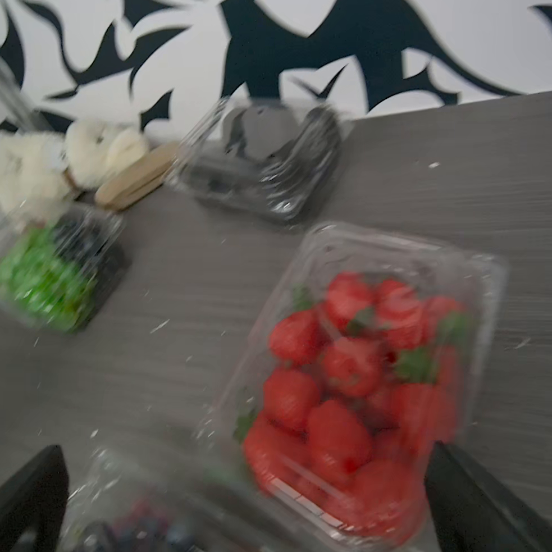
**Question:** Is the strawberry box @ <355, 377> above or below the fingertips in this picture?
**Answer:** above

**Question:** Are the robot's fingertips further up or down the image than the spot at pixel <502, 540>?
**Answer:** up

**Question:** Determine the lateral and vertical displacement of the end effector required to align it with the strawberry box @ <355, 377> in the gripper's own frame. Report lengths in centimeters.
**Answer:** right: 6.5 centimeters; down: 9.8 centimeters

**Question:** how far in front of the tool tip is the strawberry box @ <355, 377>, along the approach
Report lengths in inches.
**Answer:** 5.0 inches

